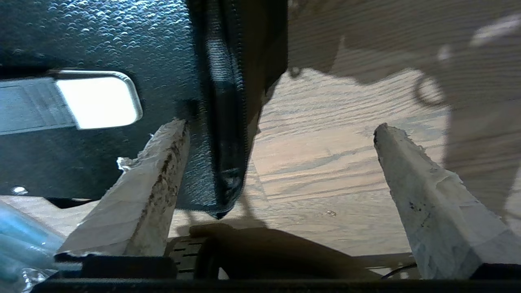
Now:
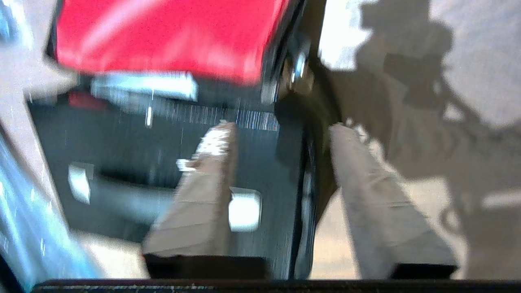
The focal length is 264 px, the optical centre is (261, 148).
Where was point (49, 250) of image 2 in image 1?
out of view
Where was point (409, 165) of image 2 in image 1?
out of view
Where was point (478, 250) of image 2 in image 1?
[484, 109]
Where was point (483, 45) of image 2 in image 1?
out of view
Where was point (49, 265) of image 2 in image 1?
out of view
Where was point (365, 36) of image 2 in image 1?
out of view
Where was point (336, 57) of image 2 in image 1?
out of view
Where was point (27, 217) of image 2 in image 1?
out of view
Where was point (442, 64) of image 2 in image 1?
out of view
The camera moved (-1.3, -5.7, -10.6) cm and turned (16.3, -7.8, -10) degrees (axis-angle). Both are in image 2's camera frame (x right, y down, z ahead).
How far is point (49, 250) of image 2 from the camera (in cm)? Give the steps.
Match in image 1: out of view, so can't triangulate
Estimated depth: about 56.2 cm
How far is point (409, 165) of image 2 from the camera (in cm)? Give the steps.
Match in image 1: out of view, so can't triangulate
Estimated depth: about 32.9 cm
